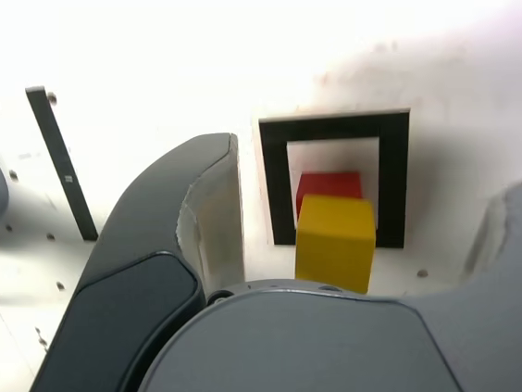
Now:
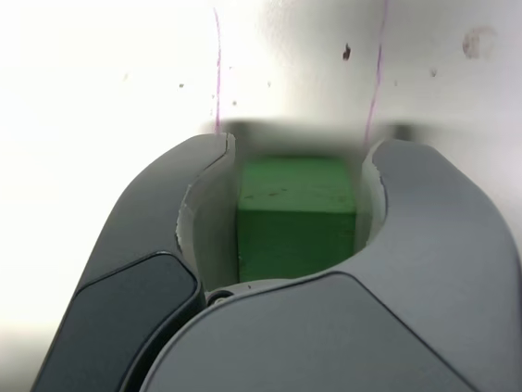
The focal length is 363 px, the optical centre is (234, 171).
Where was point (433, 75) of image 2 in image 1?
out of view
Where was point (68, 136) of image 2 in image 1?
out of view
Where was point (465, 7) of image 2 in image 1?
out of view
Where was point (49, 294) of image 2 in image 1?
out of view
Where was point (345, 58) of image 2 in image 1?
out of view
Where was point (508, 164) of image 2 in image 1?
out of view
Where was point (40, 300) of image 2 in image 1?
out of view
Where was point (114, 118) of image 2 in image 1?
out of view
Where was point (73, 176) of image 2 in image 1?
out of view
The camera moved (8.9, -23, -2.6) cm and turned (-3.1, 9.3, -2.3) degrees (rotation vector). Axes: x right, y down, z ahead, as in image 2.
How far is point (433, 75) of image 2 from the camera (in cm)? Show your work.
Same point in image 1: out of view, so can't triangulate
Depth ≈ 13.4 cm
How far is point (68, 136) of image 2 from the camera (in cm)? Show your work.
Same point in image 1: out of view, so can't triangulate
Depth ≈ 16.7 cm
